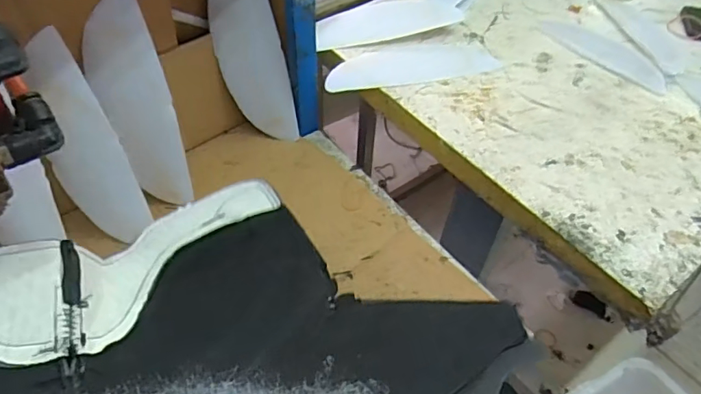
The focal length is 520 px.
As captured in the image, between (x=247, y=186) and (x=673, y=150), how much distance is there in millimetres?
512

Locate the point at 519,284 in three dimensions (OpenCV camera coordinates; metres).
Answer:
(0.451, 0.232, 1.380)

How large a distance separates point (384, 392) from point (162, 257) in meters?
0.157

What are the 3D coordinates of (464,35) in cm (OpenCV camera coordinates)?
(16.1, -22.9, 73.6)

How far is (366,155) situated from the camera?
1.059 metres

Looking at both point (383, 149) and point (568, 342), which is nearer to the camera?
point (568, 342)

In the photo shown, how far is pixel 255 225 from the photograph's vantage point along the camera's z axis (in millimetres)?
336

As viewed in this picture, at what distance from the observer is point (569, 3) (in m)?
0.799

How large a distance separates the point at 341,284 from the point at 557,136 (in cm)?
30.5

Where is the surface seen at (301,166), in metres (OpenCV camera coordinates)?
(-0.060, -0.038, 0.649)

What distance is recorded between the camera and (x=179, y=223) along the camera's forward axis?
1.107 feet

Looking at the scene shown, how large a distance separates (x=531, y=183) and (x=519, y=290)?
0.909 m

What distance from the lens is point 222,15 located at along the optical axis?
58.7 cm

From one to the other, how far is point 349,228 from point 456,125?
0.176 metres

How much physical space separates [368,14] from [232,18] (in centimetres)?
21.8

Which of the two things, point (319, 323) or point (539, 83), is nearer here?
point (319, 323)

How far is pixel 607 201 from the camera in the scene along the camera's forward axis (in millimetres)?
548

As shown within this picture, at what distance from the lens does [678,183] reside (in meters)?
0.566

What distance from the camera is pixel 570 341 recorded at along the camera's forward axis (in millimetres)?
1288

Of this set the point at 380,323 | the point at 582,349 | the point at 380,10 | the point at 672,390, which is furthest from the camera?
the point at 582,349

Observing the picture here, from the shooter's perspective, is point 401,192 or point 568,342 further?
point 401,192

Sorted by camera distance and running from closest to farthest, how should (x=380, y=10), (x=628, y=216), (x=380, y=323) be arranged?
1. (x=380, y=323)
2. (x=628, y=216)
3. (x=380, y=10)

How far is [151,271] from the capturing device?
12.17 inches
